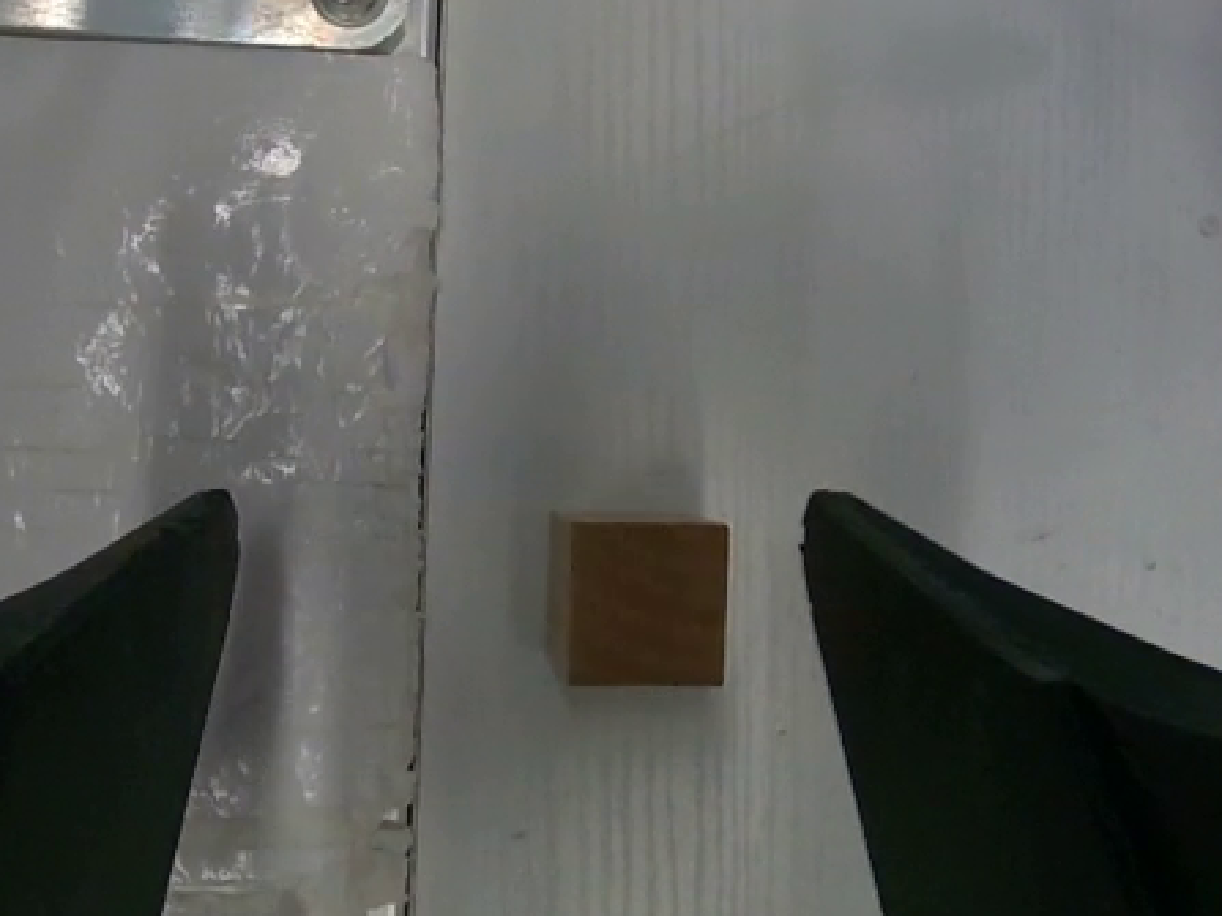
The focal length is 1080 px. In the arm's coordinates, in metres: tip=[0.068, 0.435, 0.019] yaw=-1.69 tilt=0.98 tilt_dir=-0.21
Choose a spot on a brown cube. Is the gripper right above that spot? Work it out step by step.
Brown cube: pixel (643, 602)
Where the gripper would land: (504, 489)
Gap right in the picture ≈ 0.019 m
Gap up in the picture ≈ -0.016 m
Picture right, in the arm's axes = (cos(yaw), sin(yaw)) = (cos(-1.69), sin(-1.69)) = (-0.119, -0.993)
Picture up, in the arm's axes = (-sin(yaw), cos(yaw)) = (0.993, -0.119)
Move = gap right · picture right + gap up · picture up = 0.019 · (-0.119, -0.993) + (-0.016) · (0.993, -0.119) = (-0.018, -0.017) m
Target = tip + move = (0.068, 0.435) + (-0.018, -0.017) = (0.050, 0.418) m
Distance to move = √((-0.018)² + (-0.017)²) = 0.025 m
Lined up (within 0.02 m)? 0.025 ≥ 0.02, so no
